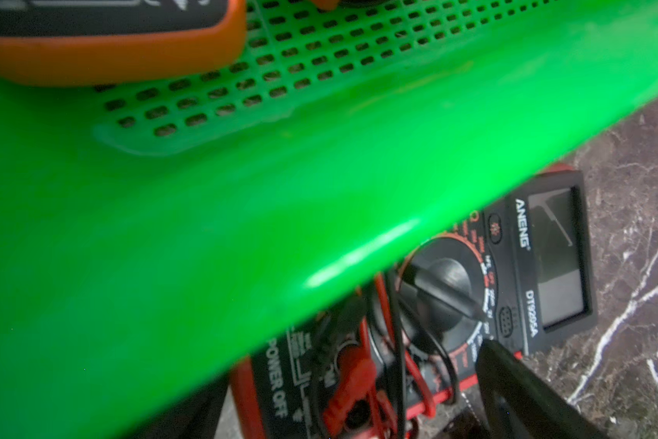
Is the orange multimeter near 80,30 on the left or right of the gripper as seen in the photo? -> I'd say left.
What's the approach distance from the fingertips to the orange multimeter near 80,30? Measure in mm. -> Around 15 millimeters forward.
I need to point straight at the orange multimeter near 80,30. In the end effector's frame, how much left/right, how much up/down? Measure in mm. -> The gripper should go 69 millimeters left and 96 millimeters up.
